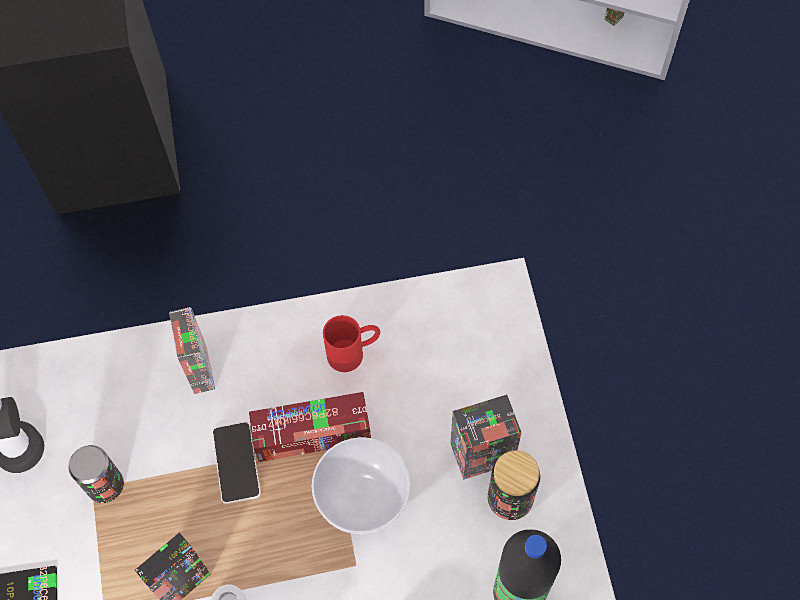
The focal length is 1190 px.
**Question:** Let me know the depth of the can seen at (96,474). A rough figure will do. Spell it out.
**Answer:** One hundred ninety-four centimetres

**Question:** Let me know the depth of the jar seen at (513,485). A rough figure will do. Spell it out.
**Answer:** One hundred eighty-nine centimetres

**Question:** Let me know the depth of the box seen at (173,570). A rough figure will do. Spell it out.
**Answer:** One hundred eighty-four centimetres

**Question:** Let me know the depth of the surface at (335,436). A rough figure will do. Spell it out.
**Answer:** Two hundred two centimetres

